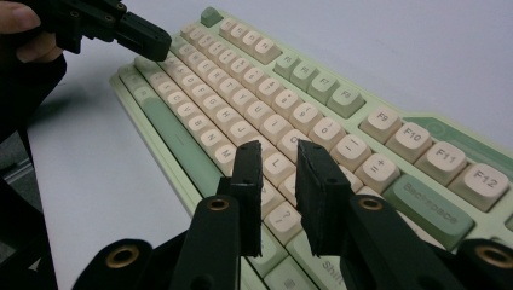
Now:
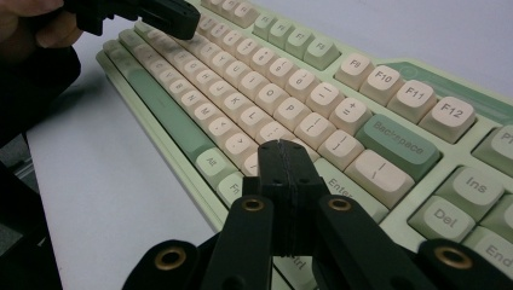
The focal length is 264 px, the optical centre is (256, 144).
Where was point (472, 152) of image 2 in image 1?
[506, 224]
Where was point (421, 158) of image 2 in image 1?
[455, 229]
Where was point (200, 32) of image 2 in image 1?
[220, 65]
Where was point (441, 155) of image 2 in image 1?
[473, 223]
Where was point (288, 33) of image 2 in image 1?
[312, 76]
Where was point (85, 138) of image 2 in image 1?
[95, 166]
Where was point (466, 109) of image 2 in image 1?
[500, 179]
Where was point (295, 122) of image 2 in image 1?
hidden
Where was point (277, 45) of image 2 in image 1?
[299, 86]
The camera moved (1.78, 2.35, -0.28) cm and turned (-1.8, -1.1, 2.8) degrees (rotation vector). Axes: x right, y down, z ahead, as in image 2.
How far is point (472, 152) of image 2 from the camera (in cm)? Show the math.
Match in image 1: (506, 224)
Lens distortion: small
Corrected for the turn = (506, 224) rotated by (1.8, 1.1, -2.8) degrees = (517, 204)
Shift in y = 204 - 152 = 52 px
Pixels from centre = 204 - 144 = 60 px
Depth = (focal length × move down - pixels from centre × move ahead) / shift = (264 × 2.35 - 60 × (-0.28)) / 52 = (620.4 - (-16.8)) / 52 = 637.2 / 52 = 12.3 cm
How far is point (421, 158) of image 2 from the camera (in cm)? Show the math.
Match in image 1: (455, 229)
Lens distortion: small
Corrected for the turn = (455, 229) rotated by (1.8, 1.1, -2.8) degrees = (465, 211)
Shift in y = 211 - 158 = 53 px
Pixels from centre = 211 - 144 = 67 px
Depth = (focal length × move down - pixels from centre × move ahead) / shift = (264 × 2.35 - 67 × (-0.28)) / 53 = (620.4 - (-18.76)) / 53 = 639.16 / 53 = 12.1 cm
